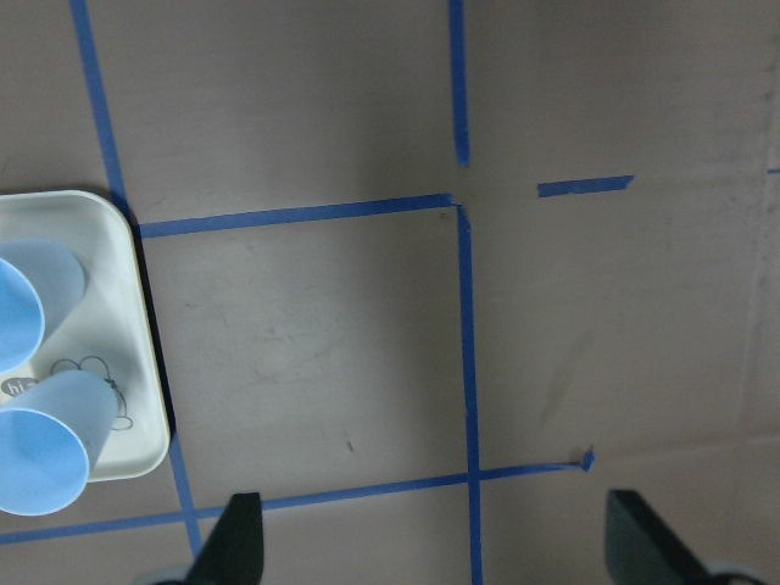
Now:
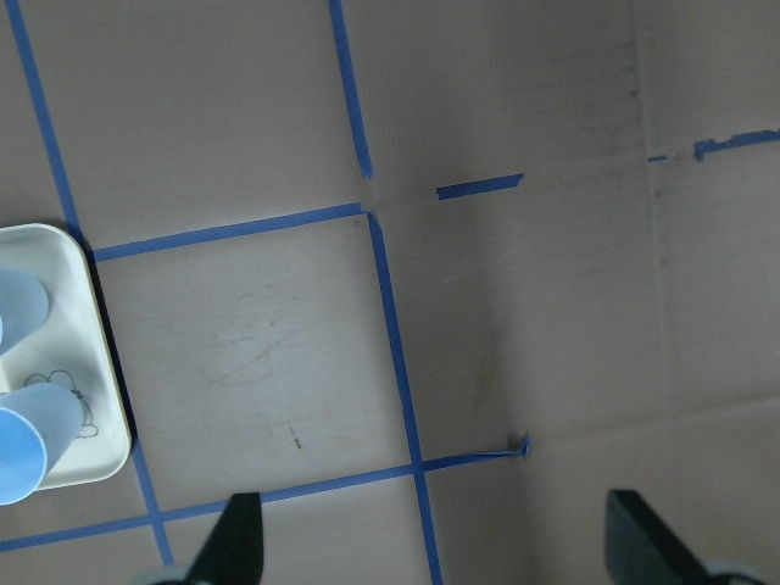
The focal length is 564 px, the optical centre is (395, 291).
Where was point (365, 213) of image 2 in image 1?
[454, 206]
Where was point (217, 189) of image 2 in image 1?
[290, 165]
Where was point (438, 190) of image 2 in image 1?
[539, 187]
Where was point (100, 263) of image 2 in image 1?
[147, 240]
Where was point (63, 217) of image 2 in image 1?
[107, 184]
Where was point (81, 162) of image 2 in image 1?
[130, 120]
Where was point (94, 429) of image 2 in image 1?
[128, 422]
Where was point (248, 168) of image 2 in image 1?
[327, 144]
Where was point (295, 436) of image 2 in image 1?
[349, 440]
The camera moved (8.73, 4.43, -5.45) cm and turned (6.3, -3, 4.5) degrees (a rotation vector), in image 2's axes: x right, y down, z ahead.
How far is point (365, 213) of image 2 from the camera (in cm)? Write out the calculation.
In image 1: (454, 206)
Lens distortion: small
With the camera's turn undone = (454, 206) rotated by (-6.3, 3, -4.5) degrees = (479, 263)
Shift in x = 479 − 365 = 114 px
Pixels from centre = 479 − 395 = 84 px
Depth = (focal length × move right − pixels from centre × move ahead) / shift = (564 × 8.73 − 84 × (-5.45)) / 114 = (4923.72 − (-457.8)) / 114 = 5381.52 / 114 = 47.2 cm
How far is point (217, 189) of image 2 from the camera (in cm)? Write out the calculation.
In image 1: (290, 165)
Lens distortion: small
With the camera's turn undone = (290, 165) rotated by (-6.3, 3, -4.5) degrees = (315, 237)
Shift in x = 315 − 217 = 98 px
Pixels from centre = 315 − 395 = -80 px
Depth = (focal length × move right − pixels from centre × move ahead) / shift = (564 × 8.73 − (-80) × (-5.45)) / 98 = (4923.72 − 436) / 98 = 4487.72 / 98 = 45.8 cm
